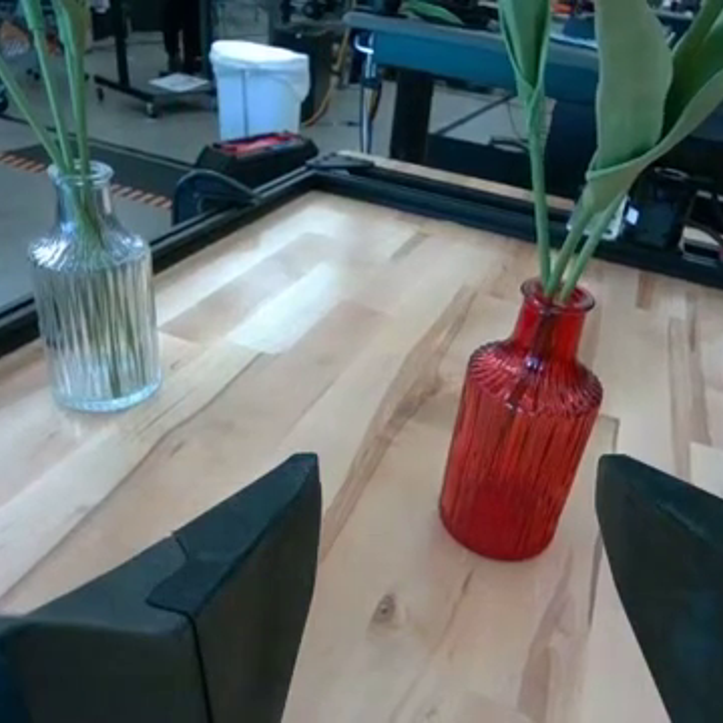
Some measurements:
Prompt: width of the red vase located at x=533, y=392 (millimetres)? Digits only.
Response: 55

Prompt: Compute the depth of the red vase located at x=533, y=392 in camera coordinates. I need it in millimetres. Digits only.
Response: 262

